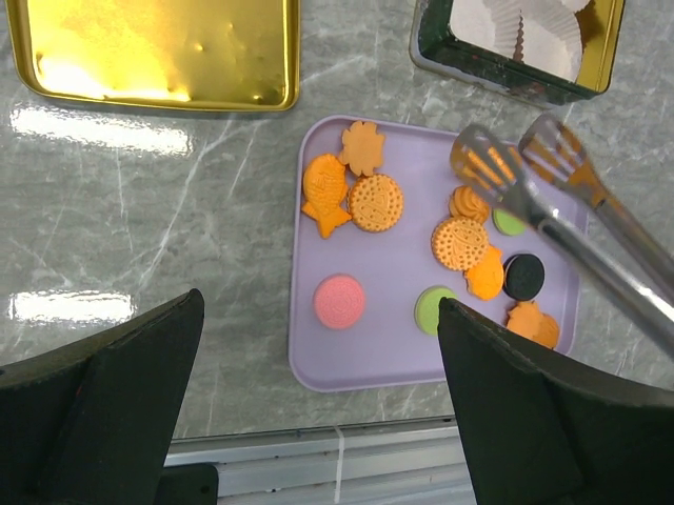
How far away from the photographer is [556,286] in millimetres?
425

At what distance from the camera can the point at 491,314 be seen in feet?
1.306

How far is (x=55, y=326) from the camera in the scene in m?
0.275

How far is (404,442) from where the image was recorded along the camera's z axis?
384 millimetres

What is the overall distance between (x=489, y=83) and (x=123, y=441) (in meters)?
0.388

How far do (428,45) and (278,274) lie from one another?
21.2cm

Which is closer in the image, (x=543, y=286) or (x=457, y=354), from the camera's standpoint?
(x=457, y=354)

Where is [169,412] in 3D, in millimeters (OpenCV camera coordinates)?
(-49, 46, 120)

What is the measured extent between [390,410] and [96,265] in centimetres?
27.0

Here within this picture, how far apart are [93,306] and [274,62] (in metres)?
0.217

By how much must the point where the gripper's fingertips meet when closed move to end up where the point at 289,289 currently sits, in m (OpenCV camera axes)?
(-0.031, 0.010, 0.180)

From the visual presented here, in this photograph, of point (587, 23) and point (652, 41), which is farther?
point (652, 41)

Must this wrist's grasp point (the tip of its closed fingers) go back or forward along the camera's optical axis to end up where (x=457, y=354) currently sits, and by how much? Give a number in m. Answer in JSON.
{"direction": "back", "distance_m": 0.025}

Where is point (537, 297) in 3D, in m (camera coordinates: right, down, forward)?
(0.206, 0.043, 0.417)

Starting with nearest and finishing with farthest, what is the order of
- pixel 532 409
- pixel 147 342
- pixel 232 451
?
pixel 532 409 → pixel 147 342 → pixel 232 451

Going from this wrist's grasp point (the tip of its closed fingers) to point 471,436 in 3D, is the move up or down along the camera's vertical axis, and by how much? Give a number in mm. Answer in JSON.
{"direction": "down", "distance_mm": 32}

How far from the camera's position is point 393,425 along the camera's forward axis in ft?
1.241

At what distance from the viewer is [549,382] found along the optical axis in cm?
7.3

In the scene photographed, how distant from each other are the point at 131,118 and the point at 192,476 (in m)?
0.267

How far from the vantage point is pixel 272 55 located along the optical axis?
30.2 centimetres

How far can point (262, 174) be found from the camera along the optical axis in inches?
12.29

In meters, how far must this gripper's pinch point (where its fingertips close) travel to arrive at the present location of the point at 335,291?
0.185

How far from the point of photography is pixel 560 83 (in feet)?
1.106

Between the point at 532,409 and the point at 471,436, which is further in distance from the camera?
the point at 471,436

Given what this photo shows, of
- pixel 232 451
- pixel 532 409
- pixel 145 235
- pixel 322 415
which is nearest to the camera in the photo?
pixel 532 409

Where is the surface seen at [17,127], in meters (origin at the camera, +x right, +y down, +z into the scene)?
(-0.200, -0.080, 0.256)

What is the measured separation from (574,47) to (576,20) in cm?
2.3
